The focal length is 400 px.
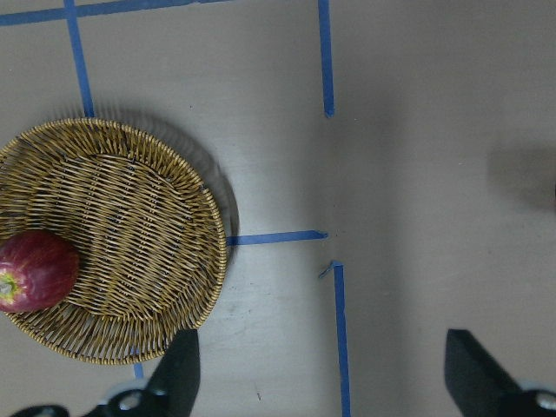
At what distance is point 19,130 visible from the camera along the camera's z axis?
40.2 cm

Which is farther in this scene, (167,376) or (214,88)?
(214,88)

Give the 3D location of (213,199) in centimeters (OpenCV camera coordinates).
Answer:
(-6.4, -0.8, 37.6)

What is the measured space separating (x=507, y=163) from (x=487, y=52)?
0.110 metres

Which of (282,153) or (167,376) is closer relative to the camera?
(167,376)

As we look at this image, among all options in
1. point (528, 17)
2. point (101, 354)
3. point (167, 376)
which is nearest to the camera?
point (167, 376)

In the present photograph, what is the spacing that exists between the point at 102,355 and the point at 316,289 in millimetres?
234

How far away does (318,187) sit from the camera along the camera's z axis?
16.14 inches

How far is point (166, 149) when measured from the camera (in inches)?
14.17

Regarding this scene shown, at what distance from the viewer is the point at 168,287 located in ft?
1.413

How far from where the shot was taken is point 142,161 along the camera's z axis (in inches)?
15.63

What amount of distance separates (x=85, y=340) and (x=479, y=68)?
484 millimetres

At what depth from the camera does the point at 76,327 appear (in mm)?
430

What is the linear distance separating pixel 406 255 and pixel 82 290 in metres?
0.349

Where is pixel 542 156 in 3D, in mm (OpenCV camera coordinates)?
(261, -51, 401)

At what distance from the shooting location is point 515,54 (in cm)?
38.0

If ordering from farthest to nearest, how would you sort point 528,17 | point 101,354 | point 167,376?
point 101,354, point 528,17, point 167,376

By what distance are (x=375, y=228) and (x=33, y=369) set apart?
1.380 feet

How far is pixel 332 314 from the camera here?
0.441 metres

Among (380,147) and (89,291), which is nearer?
(380,147)

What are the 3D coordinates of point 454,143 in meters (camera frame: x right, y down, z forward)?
(0.171, -0.063, 0.398)

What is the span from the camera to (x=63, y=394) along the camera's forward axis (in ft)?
1.538

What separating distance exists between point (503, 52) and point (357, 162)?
170mm
